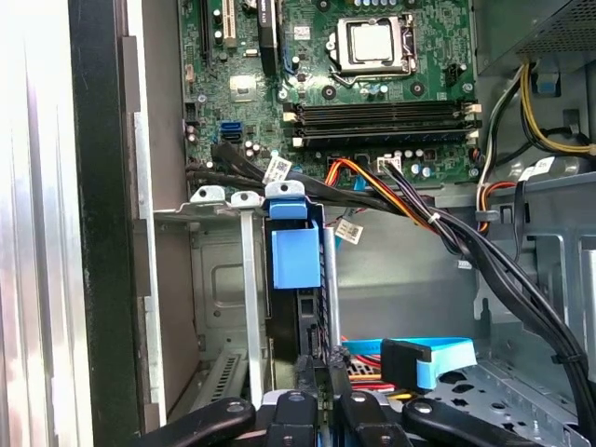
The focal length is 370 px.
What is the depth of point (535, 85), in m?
0.324
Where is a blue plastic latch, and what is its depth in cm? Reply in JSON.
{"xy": [294, 247], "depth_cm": 16.4}
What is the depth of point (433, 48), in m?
0.310
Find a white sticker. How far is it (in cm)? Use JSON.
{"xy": [350, 232], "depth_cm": 26.5}
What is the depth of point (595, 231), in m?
0.199
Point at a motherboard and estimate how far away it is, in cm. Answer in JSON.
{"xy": [311, 83], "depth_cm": 30.5}
